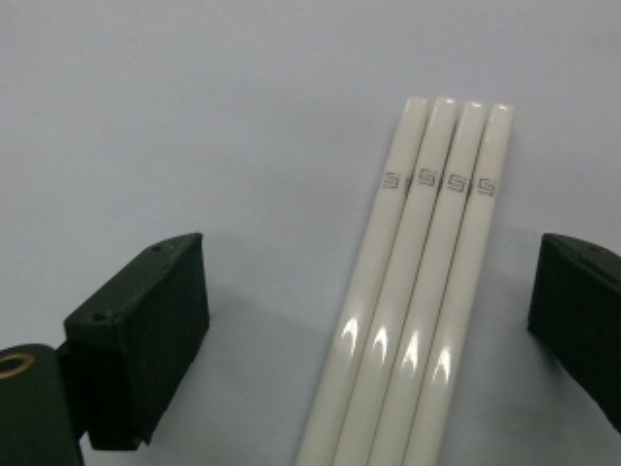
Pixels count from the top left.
Give me the range from the camera to the pale blue mat located at [138, 117]. (Unit: inches)
5.3
What is the Euclidean distance between the pale blue mat located at [138, 117] and pixel [534, 193], in inches?
4.8
Of the two, pixel [534, 193] and pixel [620, 290], which one is farther back?
pixel [534, 193]
What is the true 3D distance from pixel [389, 175] to pixel [35, 47], in inches?
5.3
